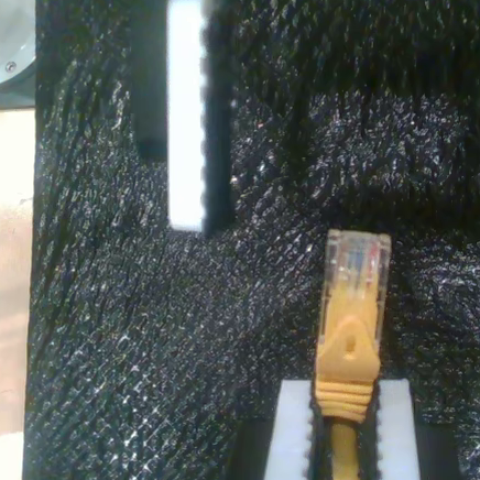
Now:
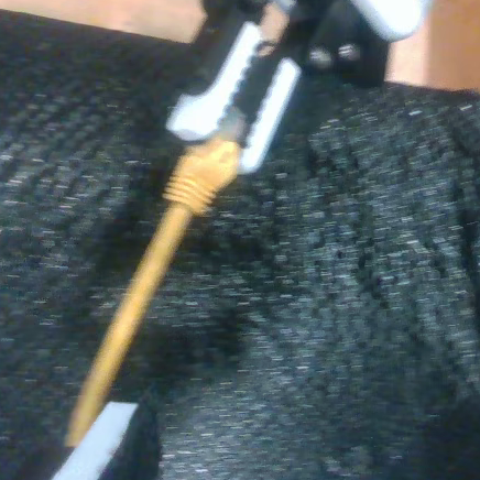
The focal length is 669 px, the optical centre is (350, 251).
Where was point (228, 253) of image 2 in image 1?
[441, 169]
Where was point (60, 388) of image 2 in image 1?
[267, 352]
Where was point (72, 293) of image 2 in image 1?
[266, 242]
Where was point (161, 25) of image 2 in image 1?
out of view
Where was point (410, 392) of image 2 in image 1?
out of view
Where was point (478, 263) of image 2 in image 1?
out of view
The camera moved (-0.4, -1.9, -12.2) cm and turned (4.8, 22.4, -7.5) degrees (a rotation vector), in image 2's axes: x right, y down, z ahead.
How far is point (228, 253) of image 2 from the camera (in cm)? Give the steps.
Same point in image 1: (441, 169)
Lens distortion: small
With the camera's turn undone = (441, 169) rotated by (-4.8, -22.4, 7.5) degrees = (182, 220)
Disparity in x = 182 - 228 = -46 px
Pixels from centre = 182 - 350 = -168 px
Depth = (focal length * move right - pixels from centre * move ahead) / disparity = (669 * (-0.4) - (-168) * (-12.2)) / (-46) = (-267.6 - 2049.6) / (-46) = -2317.2 / (-46) = 50.4 cm
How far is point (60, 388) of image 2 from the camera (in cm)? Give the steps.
Same point in image 1: (267, 352)
Lens distortion: small
With the camera's turn undone = (267, 352) rotated by (-4.8, -22.4, 7.5) degrees = (-51, 397)
Disparity in x = -51 - 60 = -111 px
Pixels from centre = -51 - 350 = -401 px
Depth = (focal length * move right - pixels from centre * move ahead) / disparity = (669 * (-0.4) - (-401) * (-12.2)) / (-111) = (-267.6 - 4892.2) / (-111) = -5159.8 / (-111) = 46.5 cm
